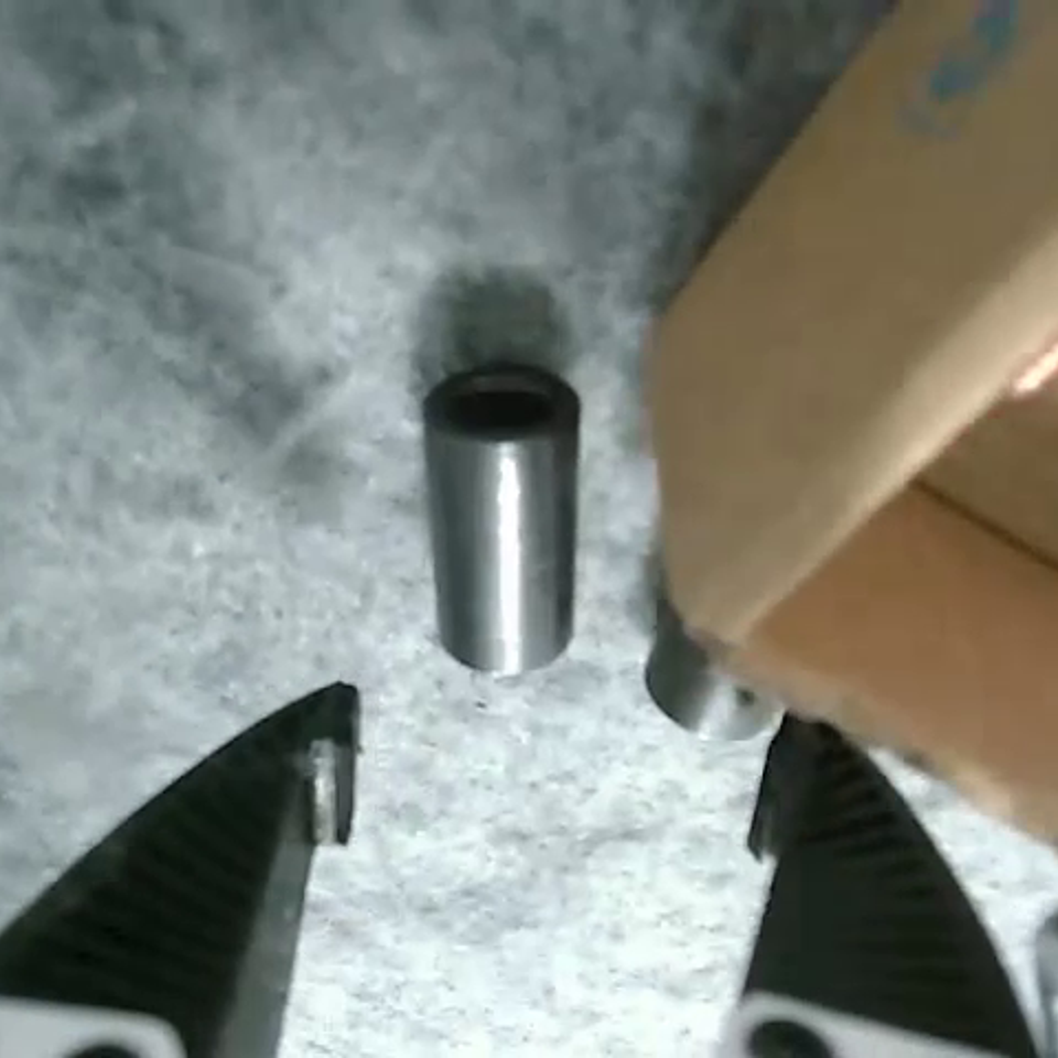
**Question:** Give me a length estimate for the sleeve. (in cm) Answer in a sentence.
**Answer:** In the real world, the longest dimension of the sleeve is about 4.0 centimeters.

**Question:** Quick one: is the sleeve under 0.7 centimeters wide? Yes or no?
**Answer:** no

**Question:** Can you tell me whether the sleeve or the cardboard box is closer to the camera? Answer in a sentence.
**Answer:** Comparing the sleeve and the cardboard box, the smaller distance from the camera belongs to the cardboard box.

